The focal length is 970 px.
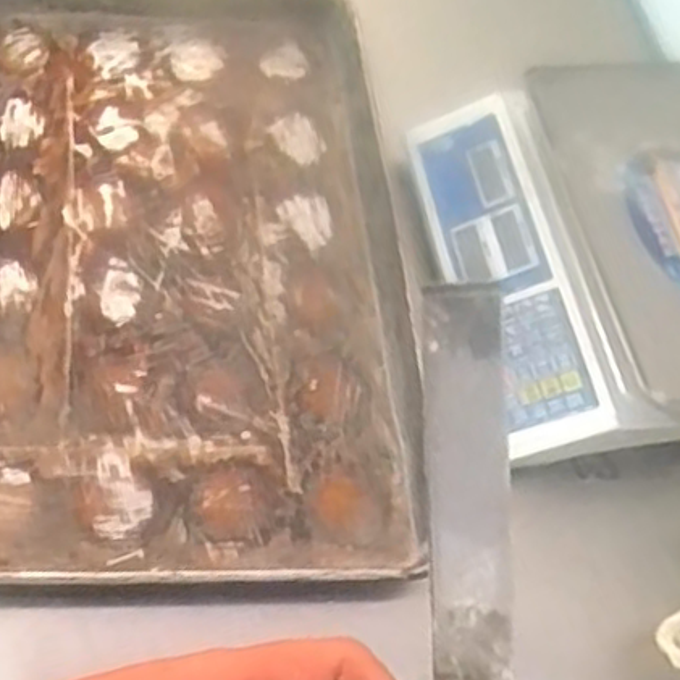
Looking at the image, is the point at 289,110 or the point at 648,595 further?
the point at 289,110

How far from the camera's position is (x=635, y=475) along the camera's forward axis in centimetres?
88.0

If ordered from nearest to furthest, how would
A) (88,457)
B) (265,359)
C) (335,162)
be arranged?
1. (88,457)
2. (265,359)
3. (335,162)

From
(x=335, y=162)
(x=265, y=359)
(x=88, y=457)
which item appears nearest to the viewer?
(x=88, y=457)

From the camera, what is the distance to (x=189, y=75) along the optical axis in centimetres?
96.8

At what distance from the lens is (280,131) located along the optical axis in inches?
37.81

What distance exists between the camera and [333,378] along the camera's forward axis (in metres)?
0.85

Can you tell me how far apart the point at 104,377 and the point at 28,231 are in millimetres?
161

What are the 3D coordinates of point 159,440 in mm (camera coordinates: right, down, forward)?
(-149, 81, 779)

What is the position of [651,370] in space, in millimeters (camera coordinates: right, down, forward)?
(233, 22, 802)

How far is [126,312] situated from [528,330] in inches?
13.30

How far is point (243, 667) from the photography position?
0.26 m

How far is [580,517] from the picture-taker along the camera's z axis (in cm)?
88.3

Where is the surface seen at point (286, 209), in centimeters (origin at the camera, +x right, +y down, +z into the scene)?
(-5.4, -12.6, 92.3)

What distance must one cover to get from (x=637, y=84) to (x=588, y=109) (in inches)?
2.47

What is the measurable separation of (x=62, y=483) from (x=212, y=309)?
0.20 meters

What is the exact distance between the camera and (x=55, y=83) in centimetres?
92.2

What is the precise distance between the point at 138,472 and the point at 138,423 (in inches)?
1.66

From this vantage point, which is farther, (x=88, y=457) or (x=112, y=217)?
(x=112, y=217)

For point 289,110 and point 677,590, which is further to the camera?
point 289,110

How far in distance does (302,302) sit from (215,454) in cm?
17.1

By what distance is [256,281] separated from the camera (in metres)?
0.87

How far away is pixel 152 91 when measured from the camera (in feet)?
3.09
